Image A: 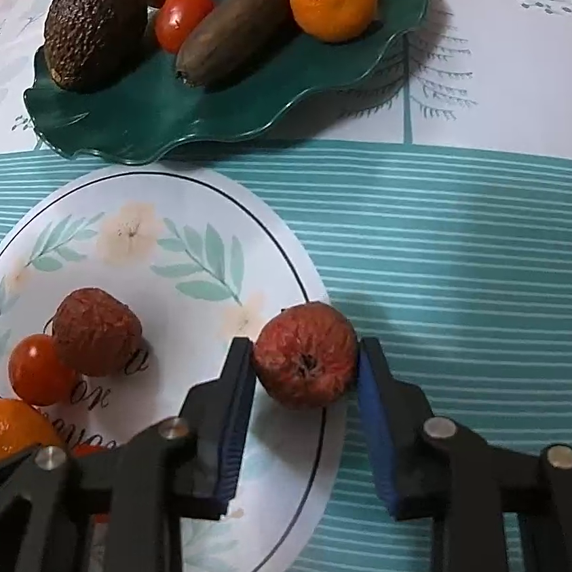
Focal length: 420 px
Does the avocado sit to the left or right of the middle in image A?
Left
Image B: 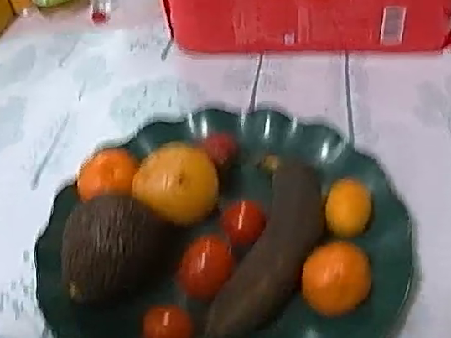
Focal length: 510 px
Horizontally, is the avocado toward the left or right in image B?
Left
